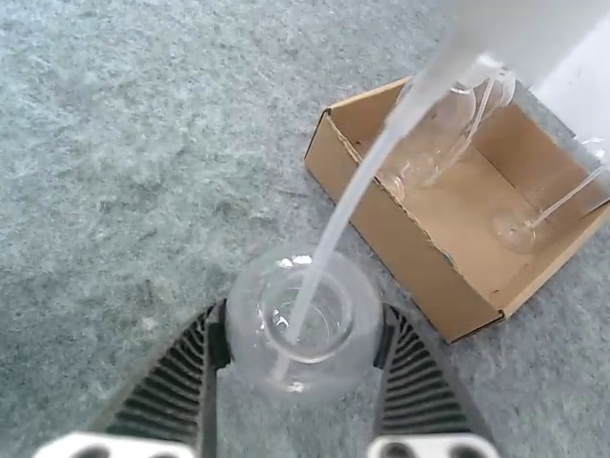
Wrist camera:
* **the spot at pixel <343, 386> vs the spot at pixel <11, 98> closest:** the spot at pixel <343, 386>
* **the spot at pixel <11, 98> / the spot at pixel <489, 280> distance:** 33.7cm
* **far object the spot at pixel <50, 115> vs the spot at pixel <550, 93>:** the spot at pixel <550, 93>
* **measured depth of the spot at pixel <489, 280>:** 31.5cm
* **the spot at pixel <206, 442> distance from lens:** 8.2cm
* **the spot at pixel <125, 142> depth estimate:** 26.8cm
